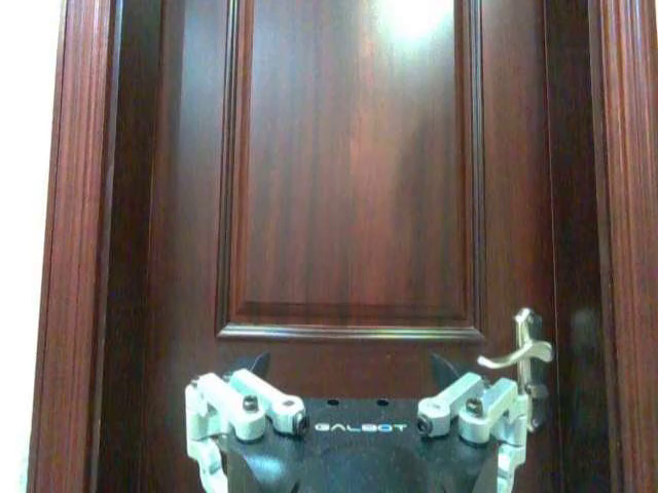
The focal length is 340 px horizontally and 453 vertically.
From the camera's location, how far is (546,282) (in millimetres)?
551

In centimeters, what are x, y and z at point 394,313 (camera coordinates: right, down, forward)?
(9.8, 8.0, 55.0)

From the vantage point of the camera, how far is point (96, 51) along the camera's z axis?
1.533 ft

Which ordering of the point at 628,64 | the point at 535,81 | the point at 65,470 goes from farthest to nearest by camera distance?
1. the point at 535,81
2. the point at 628,64
3. the point at 65,470

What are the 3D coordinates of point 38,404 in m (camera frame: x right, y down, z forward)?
(-0.379, 0.150, 0.424)

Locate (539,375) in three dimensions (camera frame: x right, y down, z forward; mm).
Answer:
(323, 150, 525)

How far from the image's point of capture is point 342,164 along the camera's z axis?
571 millimetres

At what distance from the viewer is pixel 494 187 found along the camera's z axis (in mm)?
568

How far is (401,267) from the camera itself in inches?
21.91

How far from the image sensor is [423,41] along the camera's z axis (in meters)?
0.592

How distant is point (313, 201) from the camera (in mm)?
565

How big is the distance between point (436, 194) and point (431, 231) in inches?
1.92

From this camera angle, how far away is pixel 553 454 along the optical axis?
520 millimetres

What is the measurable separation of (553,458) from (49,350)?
733mm

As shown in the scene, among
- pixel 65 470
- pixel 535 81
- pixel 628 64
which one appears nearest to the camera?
pixel 65 470

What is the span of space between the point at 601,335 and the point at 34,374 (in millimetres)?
757

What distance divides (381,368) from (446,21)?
1.541 feet

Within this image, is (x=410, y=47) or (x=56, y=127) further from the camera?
(x=410, y=47)

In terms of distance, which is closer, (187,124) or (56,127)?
(56,127)

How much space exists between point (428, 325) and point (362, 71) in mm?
346

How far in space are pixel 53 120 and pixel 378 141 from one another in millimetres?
476

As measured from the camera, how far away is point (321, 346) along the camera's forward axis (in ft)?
1.774

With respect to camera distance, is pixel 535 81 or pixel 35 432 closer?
pixel 35 432
